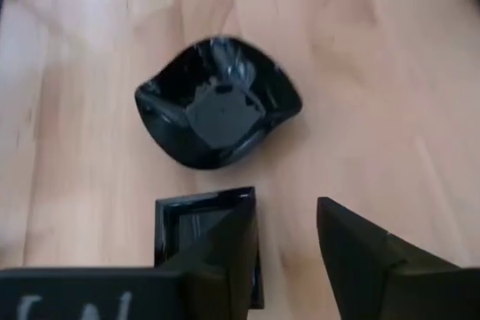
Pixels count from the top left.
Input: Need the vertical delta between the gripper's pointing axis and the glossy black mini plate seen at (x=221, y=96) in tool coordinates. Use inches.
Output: up: 1.3 inches
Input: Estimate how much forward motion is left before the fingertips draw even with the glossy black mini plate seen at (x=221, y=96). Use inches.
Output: 3.4 inches
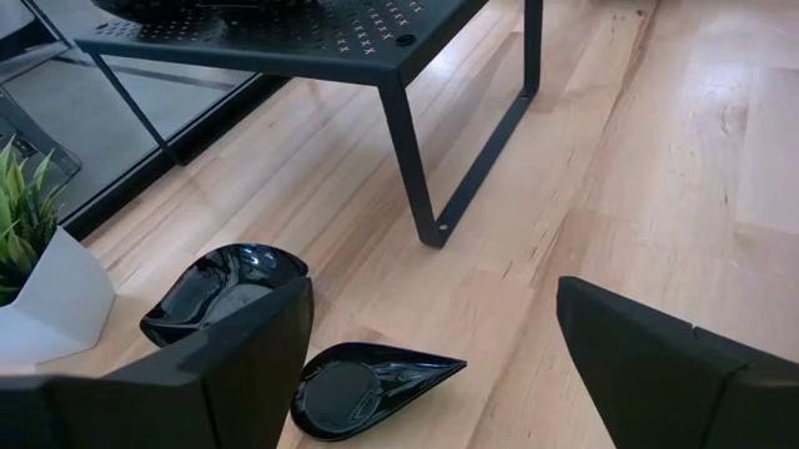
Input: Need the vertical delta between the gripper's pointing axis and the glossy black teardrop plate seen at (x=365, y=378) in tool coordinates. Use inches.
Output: down: 3.8 inches
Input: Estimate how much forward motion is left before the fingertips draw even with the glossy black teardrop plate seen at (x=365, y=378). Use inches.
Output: 3.3 inches
